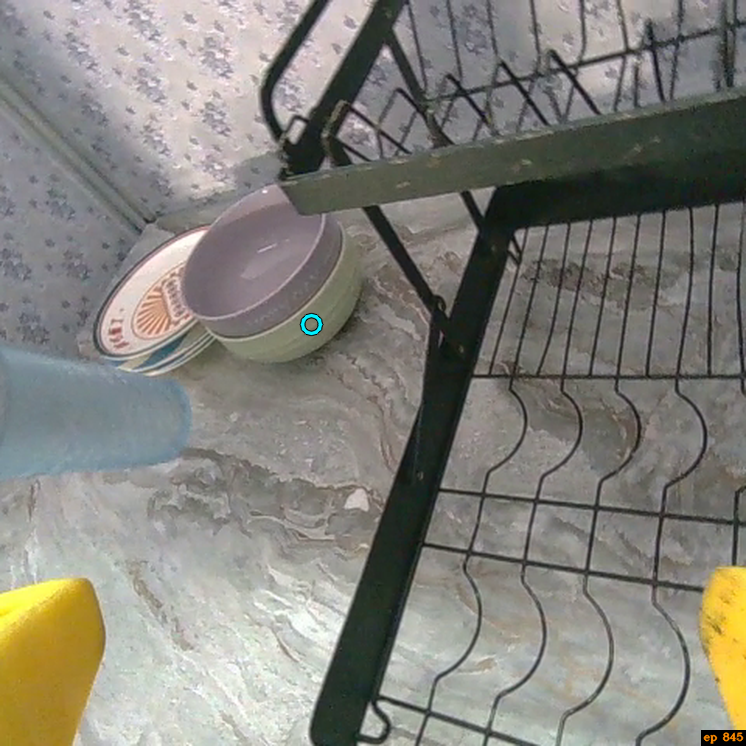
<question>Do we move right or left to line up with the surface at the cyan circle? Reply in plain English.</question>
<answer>In the photo, the surface at the cyan circle is found to the left of the gripper.</answer>
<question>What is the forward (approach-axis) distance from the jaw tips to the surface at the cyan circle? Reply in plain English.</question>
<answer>In the pointing direction, the distance still to close between the jaws and the surface at the cyan circle is 41.3cm.</answer>
